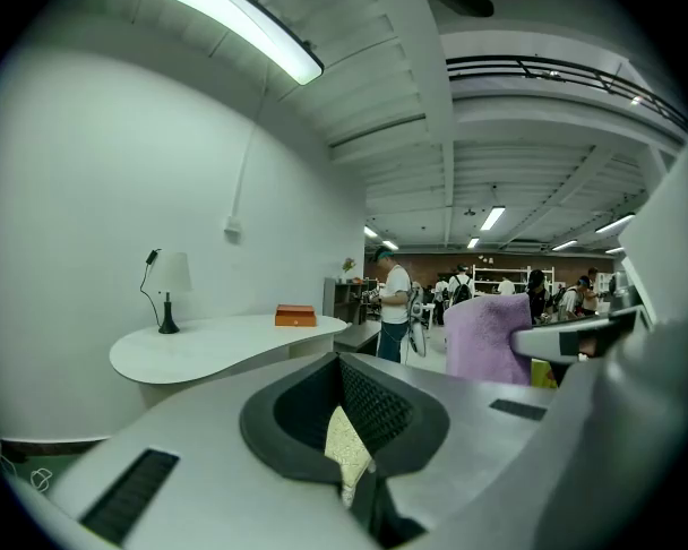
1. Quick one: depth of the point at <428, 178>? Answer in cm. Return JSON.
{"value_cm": 220.8}
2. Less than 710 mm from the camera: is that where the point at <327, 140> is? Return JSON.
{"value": false}
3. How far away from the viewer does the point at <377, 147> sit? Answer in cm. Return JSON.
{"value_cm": 152.0}
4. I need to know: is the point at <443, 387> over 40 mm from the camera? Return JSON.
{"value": true}
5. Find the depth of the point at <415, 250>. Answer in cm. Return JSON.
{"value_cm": 503.2}
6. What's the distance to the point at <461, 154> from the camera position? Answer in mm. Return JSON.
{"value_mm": 1624}
